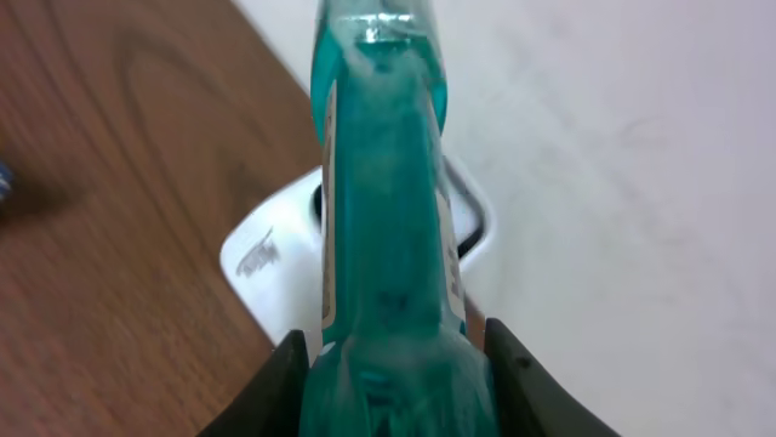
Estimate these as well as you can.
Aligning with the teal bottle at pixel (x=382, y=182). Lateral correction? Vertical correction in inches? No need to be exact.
0 in left / 2 in up
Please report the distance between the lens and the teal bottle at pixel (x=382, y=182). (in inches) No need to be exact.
3 in
